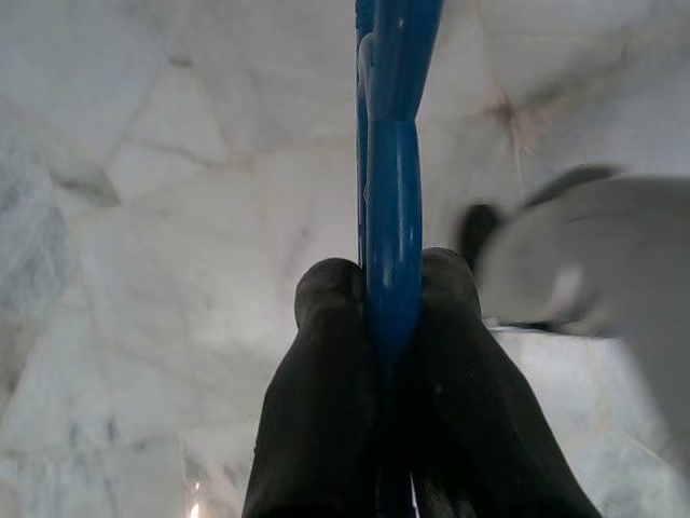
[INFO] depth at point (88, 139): 636 mm.
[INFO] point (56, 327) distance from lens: 681 mm.
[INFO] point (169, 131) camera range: 620 mm.
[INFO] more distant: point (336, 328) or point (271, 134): Point (271, 134).
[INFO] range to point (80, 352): 680 mm.
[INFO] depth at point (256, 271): 629 mm.
